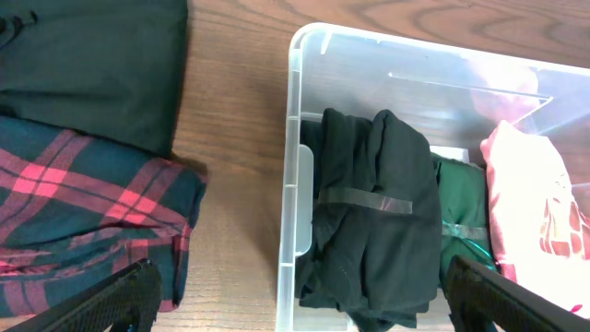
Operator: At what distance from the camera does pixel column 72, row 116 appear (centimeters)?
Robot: 26.7
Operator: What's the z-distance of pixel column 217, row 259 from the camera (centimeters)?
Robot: 30.4
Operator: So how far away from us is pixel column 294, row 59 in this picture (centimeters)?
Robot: 22.8
